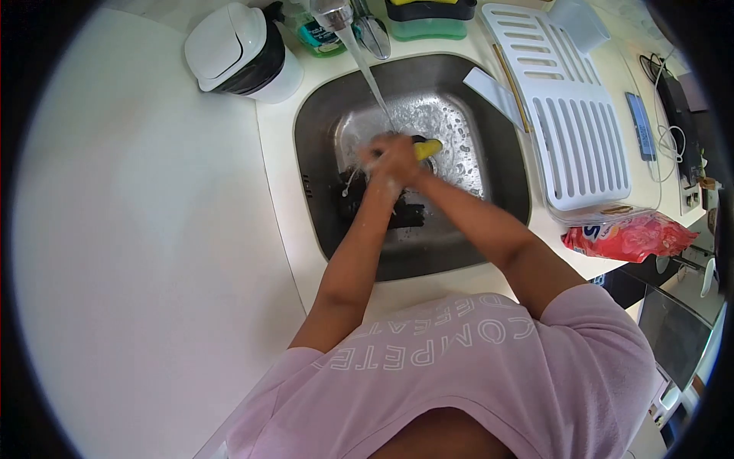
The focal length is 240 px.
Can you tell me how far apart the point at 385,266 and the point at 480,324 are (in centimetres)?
41.9

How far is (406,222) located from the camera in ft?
1.84

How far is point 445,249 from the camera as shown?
0.55 m

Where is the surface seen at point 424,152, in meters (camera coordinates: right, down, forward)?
(0.103, -0.181, 0.442)

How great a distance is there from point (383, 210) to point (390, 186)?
0.139 ft

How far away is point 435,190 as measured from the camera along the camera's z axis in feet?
1.14

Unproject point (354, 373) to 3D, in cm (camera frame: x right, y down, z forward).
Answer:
(-1.6, 11.4, 18.3)

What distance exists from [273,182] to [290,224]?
0.09 m

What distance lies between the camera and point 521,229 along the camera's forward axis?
28.1 cm

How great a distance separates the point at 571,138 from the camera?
0.25 meters

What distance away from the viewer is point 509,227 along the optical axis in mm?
291

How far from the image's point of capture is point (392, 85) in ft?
1.59

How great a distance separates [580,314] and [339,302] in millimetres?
290

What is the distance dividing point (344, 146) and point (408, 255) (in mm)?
310

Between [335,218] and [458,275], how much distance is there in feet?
0.93

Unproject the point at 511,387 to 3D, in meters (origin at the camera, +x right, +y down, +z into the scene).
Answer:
(0.092, 0.097, 0.115)

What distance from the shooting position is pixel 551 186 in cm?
27.3

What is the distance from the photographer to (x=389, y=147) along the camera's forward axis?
1.094 feet
